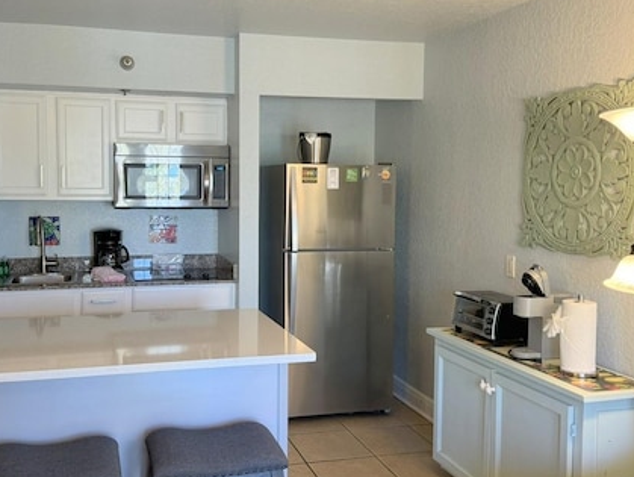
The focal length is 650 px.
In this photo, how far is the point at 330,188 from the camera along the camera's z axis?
410cm

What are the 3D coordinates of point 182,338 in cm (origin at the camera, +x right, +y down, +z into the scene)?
(-52, 38, 248)

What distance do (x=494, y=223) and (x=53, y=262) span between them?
2.89 m

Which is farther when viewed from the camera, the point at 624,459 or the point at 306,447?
the point at 306,447

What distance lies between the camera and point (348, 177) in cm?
413

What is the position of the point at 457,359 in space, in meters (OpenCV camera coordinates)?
(0.67, 0.58, 3.25)

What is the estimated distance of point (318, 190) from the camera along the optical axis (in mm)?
4065

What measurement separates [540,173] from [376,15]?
47.6 inches

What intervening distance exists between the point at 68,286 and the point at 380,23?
7.87 feet

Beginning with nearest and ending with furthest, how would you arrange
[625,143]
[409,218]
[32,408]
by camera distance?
[32,408] < [625,143] < [409,218]

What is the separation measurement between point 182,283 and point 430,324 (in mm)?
1611

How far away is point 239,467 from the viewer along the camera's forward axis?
2145 mm

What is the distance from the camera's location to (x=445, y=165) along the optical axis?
4.09 metres

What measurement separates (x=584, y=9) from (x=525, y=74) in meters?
0.44

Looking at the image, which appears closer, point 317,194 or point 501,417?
point 501,417

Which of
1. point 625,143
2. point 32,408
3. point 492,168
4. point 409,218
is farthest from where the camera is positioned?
point 409,218

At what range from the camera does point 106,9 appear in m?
3.35

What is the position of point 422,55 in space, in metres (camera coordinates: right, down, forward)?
(0.68, -1.19, 4.30)

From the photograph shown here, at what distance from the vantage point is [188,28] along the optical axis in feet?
12.4

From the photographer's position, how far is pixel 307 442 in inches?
153

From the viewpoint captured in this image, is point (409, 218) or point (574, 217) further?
point (409, 218)

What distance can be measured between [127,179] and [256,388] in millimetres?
2052

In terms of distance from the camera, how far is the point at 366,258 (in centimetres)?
424
